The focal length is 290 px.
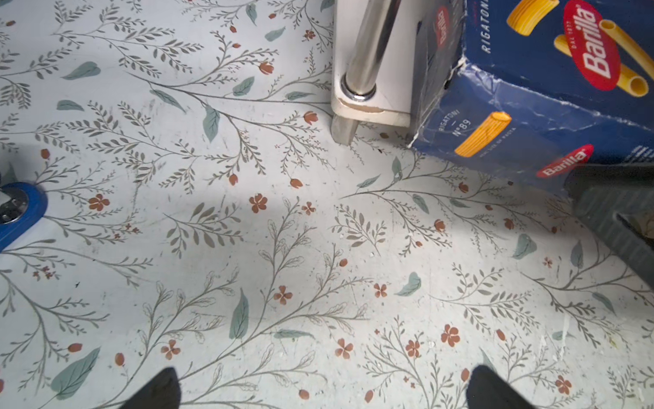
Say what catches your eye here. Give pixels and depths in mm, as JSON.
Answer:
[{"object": "rigatoni box", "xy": [584, 67], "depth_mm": 193}]

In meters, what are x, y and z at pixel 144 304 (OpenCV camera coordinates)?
(-0.137, 0.071, 0.217)

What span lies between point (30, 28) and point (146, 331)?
0.307m

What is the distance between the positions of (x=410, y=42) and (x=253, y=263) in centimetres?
23.7

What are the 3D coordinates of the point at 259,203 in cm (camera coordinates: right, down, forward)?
(-6.1, -0.1, 26.4)

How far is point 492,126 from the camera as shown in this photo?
0.189m

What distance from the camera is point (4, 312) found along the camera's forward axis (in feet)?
0.657

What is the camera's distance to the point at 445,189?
30.5 centimetres

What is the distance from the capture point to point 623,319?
28.3 cm

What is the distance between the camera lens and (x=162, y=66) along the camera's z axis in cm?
30.3

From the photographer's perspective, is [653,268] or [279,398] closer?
[653,268]

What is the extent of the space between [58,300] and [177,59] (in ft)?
0.762

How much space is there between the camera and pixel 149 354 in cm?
20.6

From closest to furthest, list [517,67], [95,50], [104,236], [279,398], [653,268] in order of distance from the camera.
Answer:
[653,268], [517,67], [279,398], [104,236], [95,50]

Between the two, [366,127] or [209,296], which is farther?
[366,127]

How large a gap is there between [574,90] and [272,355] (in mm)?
259

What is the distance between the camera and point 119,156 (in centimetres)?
25.8

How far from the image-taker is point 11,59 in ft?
0.906
